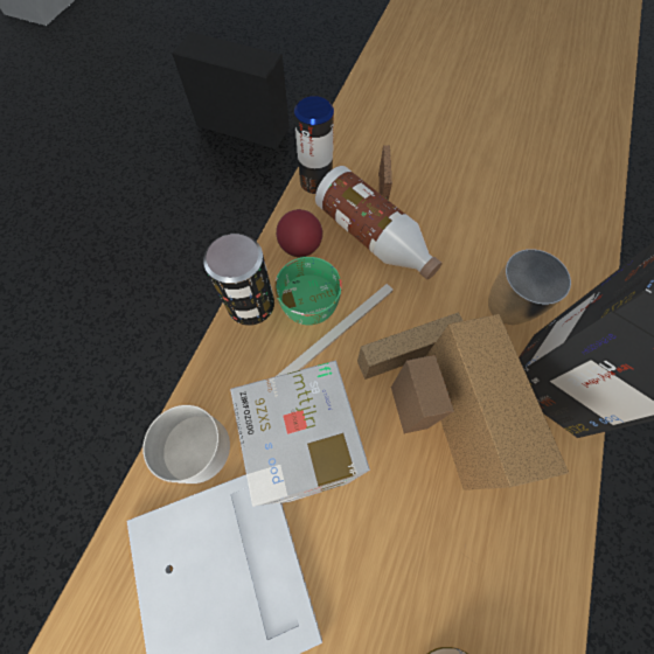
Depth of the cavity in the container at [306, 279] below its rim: 3.8 centimetres
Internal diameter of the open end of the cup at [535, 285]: 7.5 centimetres
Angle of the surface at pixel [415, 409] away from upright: 1°
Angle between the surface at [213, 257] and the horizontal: 2°
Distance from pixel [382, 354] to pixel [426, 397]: 8.7 centimetres
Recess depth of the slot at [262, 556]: 0.4 centimetres
